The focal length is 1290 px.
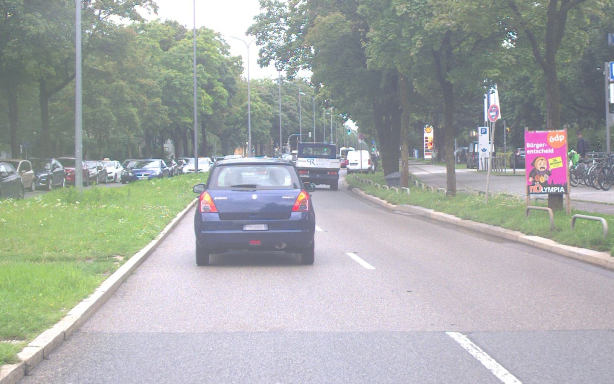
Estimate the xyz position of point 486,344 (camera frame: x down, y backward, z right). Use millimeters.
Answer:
(1271, -10839, 1504)

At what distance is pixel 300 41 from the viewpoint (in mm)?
61147

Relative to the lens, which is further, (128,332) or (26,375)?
(128,332)

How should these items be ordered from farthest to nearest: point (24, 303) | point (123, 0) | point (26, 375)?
1. point (123, 0)
2. point (24, 303)
3. point (26, 375)

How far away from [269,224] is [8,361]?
8485 millimetres

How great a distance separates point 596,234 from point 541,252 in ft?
3.90

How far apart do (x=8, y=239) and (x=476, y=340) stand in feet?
37.8

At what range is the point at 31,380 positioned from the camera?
8667 mm

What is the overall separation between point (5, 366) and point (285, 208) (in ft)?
29.2

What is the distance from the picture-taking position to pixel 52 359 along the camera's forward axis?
30.8ft

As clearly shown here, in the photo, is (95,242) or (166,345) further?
(95,242)

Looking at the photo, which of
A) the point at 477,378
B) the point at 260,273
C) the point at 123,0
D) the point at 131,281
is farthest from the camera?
the point at 123,0

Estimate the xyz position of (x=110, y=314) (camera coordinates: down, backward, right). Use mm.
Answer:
(1188, -12664, -1921)

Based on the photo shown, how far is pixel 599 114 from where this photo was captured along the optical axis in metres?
79.9

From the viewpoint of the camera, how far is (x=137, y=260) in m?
18.3

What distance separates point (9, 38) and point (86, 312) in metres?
51.2

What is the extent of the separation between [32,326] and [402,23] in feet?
80.2

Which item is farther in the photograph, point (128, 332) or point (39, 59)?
point (39, 59)

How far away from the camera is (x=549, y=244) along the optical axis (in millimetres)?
21108

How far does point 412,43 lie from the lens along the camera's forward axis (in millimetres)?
34008

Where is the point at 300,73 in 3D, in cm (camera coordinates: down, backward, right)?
(-550, -6040, -31)

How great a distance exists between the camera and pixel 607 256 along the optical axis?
18284 mm

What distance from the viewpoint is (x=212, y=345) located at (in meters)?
10.5
